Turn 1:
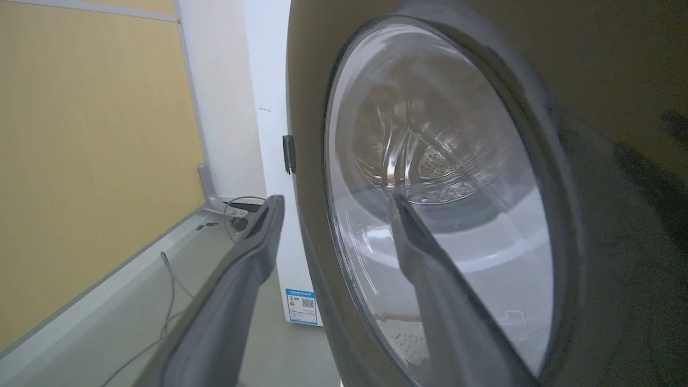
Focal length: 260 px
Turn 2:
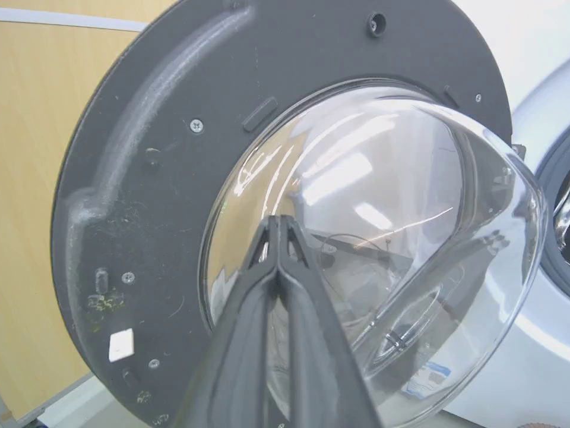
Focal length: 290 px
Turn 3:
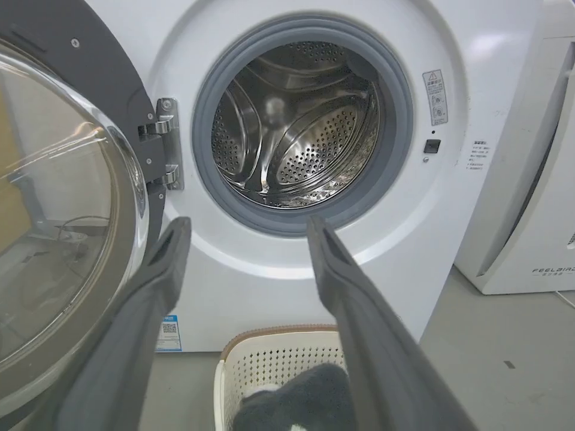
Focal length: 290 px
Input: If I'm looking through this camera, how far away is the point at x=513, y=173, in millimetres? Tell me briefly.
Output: The camera is 770 mm from the point at x=513, y=173.
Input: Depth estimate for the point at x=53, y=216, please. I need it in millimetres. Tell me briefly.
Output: It's 263 mm away.
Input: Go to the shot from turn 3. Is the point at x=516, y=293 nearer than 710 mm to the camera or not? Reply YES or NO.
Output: NO
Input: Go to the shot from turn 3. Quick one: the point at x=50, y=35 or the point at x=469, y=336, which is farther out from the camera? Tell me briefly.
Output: I think the point at x=469, y=336.
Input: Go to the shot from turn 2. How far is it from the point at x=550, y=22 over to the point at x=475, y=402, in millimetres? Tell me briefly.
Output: Around 608 mm, point to point.
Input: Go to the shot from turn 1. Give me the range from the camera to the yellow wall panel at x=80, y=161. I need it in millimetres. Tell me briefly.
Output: 642 mm, roughly.
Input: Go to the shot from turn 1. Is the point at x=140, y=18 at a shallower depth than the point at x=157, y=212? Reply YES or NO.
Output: YES
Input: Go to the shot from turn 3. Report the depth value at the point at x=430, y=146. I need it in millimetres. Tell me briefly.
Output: It's 481 mm away.
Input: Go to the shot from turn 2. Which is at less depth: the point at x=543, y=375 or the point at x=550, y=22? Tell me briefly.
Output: The point at x=550, y=22 sits closer.
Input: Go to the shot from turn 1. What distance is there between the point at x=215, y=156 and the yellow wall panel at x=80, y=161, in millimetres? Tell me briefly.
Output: Best guess: 475 mm.
